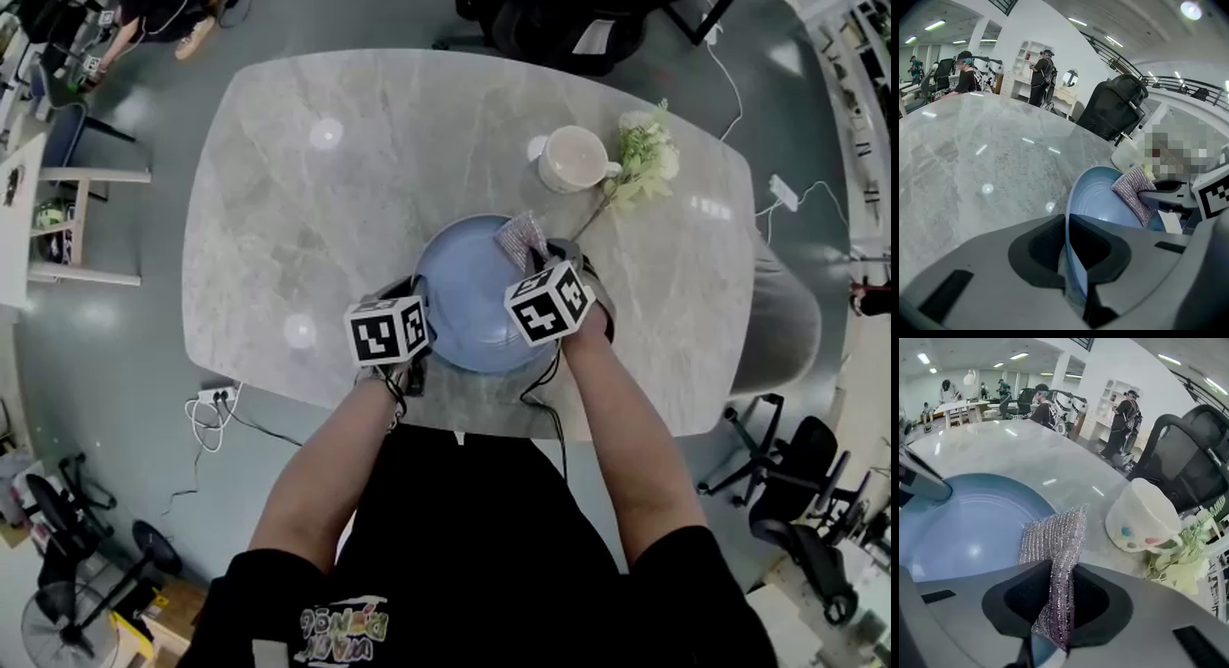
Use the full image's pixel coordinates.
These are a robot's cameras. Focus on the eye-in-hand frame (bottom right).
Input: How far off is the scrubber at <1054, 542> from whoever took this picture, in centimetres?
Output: 11.0
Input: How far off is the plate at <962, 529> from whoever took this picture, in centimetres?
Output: 11.7
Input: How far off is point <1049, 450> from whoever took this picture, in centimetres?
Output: 33.4
